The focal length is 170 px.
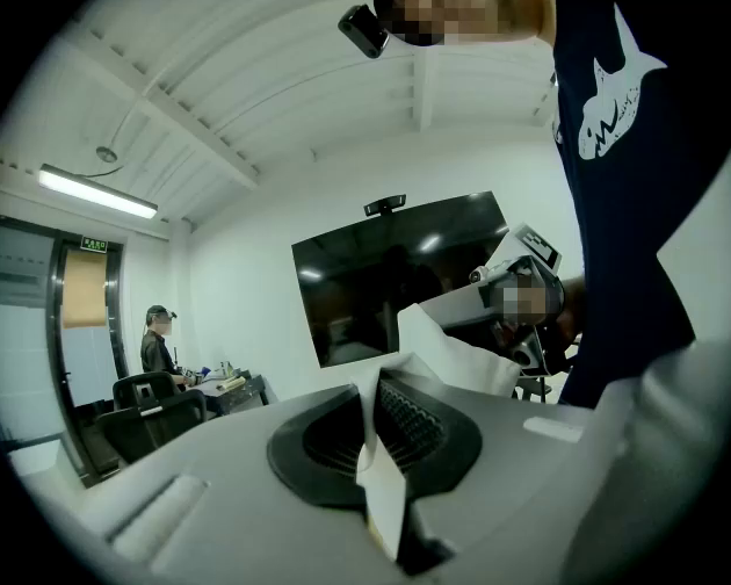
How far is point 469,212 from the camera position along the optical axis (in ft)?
2.804

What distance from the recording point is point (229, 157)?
1.120 meters

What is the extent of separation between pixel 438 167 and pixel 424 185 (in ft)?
0.906

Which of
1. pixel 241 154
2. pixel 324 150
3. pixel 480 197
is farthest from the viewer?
pixel 324 150

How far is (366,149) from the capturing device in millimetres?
1466

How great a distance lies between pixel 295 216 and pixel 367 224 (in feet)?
3.084

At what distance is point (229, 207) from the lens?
1650mm

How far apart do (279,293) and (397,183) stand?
1.425m

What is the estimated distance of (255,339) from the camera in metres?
1.443

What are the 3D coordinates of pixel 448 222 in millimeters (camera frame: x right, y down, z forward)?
(453, -382, 864)

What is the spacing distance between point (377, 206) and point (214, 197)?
203.0 cm

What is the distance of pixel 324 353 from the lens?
2.880 ft

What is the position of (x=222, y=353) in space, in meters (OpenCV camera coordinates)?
(-1.494, 0.647, 1.489)

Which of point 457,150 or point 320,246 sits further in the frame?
point 457,150

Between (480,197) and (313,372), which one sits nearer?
(480,197)

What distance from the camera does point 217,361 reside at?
1.492m

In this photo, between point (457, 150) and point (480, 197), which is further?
point (457, 150)

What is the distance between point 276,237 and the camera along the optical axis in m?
1.498

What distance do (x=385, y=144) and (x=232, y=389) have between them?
9.051 feet

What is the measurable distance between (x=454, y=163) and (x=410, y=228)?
3.960 feet

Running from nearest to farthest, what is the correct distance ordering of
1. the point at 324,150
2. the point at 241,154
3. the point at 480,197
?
the point at 480,197 → the point at 241,154 → the point at 324,150

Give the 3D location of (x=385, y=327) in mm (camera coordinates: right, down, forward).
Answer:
(100, 175, 854)

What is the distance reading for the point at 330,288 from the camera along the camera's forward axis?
2.967 ft
